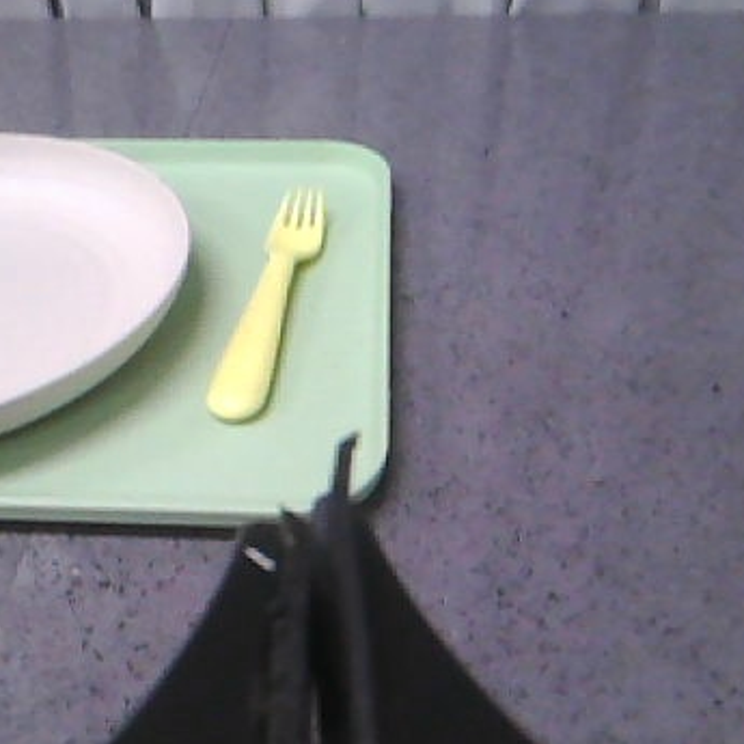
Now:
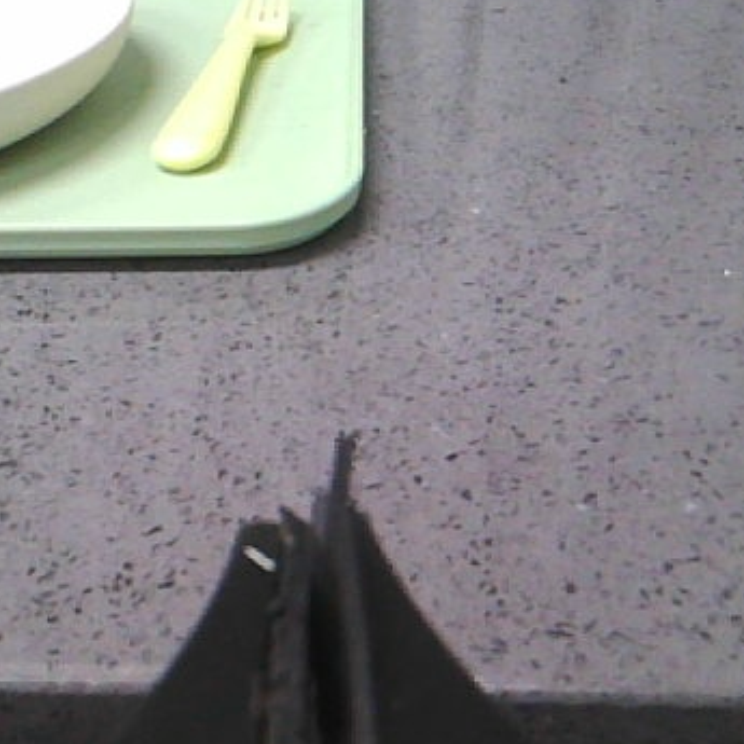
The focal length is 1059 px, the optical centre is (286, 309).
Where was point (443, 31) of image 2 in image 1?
[460, 240]
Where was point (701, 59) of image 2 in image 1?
[689, 294]
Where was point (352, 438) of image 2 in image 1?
out of view
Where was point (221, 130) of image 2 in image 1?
[265, 378]
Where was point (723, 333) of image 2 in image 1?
[683, 643]
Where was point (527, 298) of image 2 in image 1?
[524, 591]
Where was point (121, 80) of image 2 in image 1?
[175, 295]
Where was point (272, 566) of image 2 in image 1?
on the gripper
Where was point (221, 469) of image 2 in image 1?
out of view
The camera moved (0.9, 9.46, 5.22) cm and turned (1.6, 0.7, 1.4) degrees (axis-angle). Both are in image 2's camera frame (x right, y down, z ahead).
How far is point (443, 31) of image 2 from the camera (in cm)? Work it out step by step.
Match in image 1: (460, 240)
Lens distortion: small
With the camera's turn undone = (460, 240) rotated by (-1.6, -0.7, -1.4) degrees = (445, 266)
Disparity in y = 266 - 31 = 235 px
Pixels from centre = 266 - 309 = -43 px
Depth = (focal length × move down - pixels from centre × move ahead) / disparity = (1059 × 9.46 - (-43) × 5.22) / 235 = (10018.14 - (-224.46)) / 235 = 10242.6 / 235 = 43.6 cm
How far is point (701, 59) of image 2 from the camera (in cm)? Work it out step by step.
Match in image 1: (689, 294)
Lens distortion: small
With the camera's turn undone = (689, 294) rotated by (-1.6, -0.7, -1.4) degrees = (674, 314)
Disparity in y = 314 - 59 = 255 px
Pixels from centre = 314 - 309 = 5 px
Depth = (focal length × move down - pixels from centre × move ahead) / disparity = (1059 × 9.46 - 5 × 5.22) / 255 = (10018.14 - 26.1) / 255 = 9992.04 / 255 = 39.2 cm
